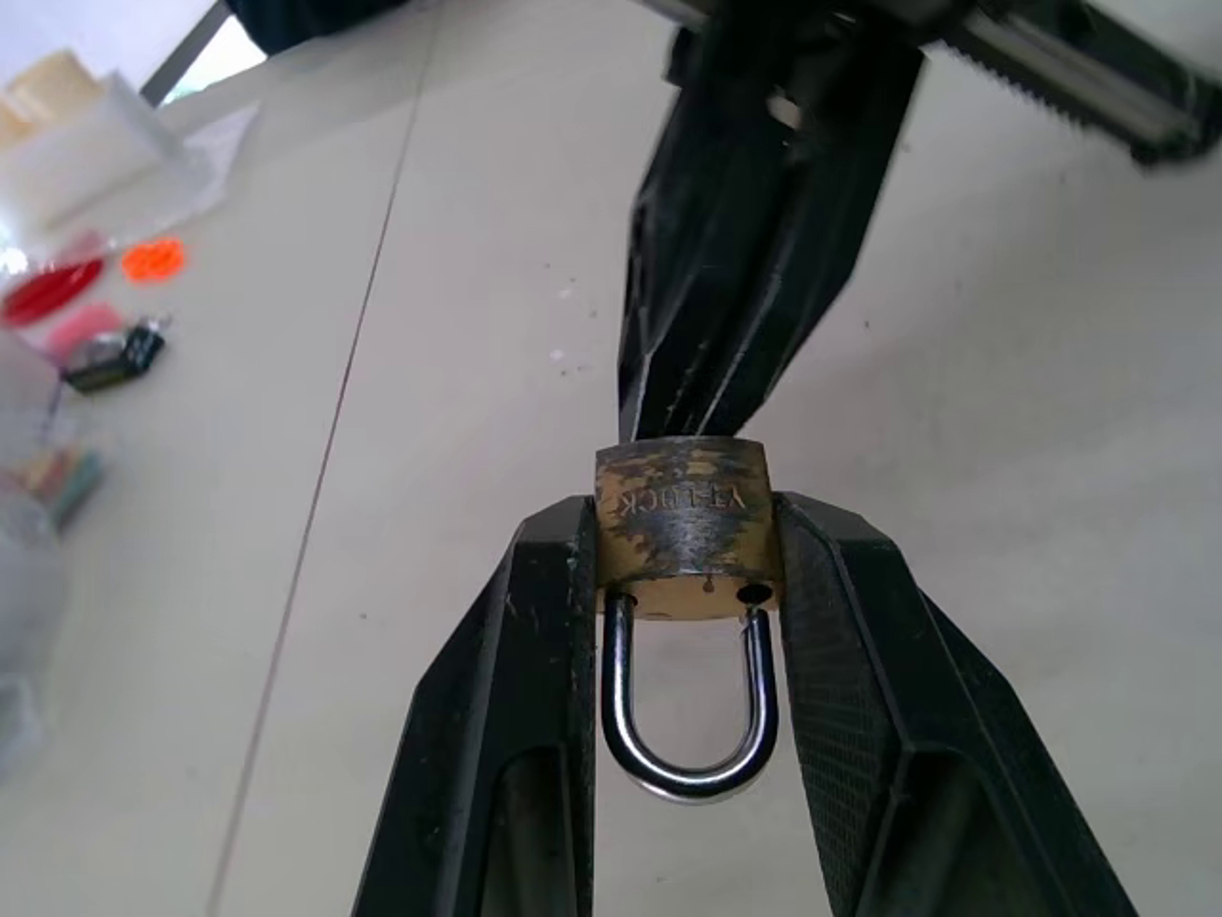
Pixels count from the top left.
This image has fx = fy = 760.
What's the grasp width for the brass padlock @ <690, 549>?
about 2.2 centimeters
